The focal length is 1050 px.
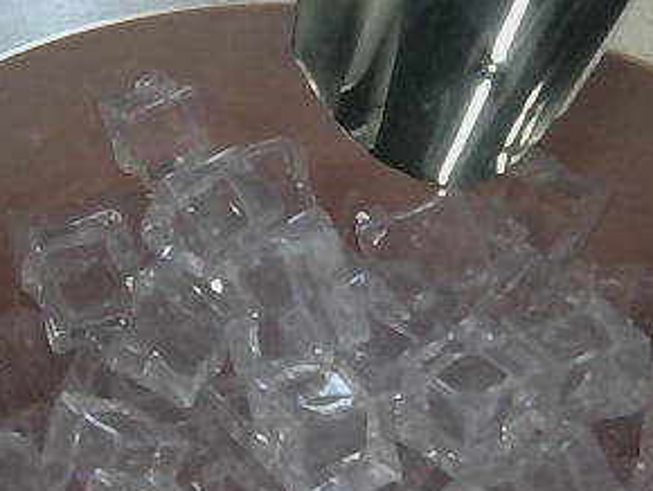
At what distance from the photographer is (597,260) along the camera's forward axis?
0.833 ft

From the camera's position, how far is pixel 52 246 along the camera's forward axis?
0.24 metres

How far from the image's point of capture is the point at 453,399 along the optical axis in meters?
0.21

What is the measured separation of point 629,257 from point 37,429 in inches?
5.52

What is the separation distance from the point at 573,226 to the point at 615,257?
0.48 inches

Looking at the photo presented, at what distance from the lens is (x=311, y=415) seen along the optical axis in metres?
0.20

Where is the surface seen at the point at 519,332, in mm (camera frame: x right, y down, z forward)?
(39, 18, 217)

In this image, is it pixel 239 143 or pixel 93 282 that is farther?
pixel 239 143

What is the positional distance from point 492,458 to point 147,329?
75 millimetres

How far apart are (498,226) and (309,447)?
8.4 cm

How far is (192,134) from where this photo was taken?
25.9cm

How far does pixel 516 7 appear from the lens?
223 millimetres

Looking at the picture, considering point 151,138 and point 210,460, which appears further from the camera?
point 151,138

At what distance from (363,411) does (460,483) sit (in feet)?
0.07

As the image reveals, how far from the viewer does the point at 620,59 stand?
0.25 meters

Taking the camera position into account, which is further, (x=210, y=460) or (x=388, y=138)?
(x=388, y=138)

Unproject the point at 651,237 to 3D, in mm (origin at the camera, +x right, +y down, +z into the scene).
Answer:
(75, -2, 248)

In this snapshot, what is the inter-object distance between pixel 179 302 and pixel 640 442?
9.8 centimetres

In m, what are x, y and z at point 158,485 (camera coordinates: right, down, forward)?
(-0.030, 0.043, 0.185)

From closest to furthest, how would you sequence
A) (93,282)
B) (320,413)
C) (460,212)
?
(320,413) → (93,282) → (460,212)

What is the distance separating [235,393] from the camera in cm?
21.4

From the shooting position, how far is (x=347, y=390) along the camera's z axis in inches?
8.01

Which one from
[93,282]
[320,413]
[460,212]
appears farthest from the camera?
[460,212]
